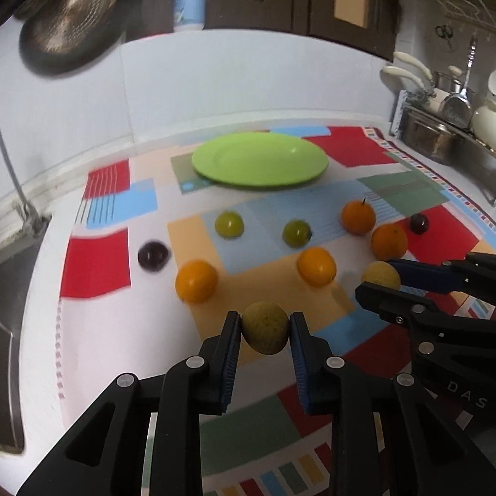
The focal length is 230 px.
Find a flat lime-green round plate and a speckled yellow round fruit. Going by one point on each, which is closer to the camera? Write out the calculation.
Flat lime-green round plate: pixel (260, 159), depth ≈ 36.4 cm
Speckled yellow round fruit: pixel (265, 333), depth ≈ 10.4 cm
Comparison: 10.4 < 36.4
Closer: speckled yellow round fruit
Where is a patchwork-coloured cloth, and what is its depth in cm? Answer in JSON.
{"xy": [91, 343], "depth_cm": 14.8}
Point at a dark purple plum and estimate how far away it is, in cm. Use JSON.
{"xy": [153, 255], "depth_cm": 19.4}
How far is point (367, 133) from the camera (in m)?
0.524
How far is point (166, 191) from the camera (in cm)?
30.2
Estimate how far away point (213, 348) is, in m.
0.088
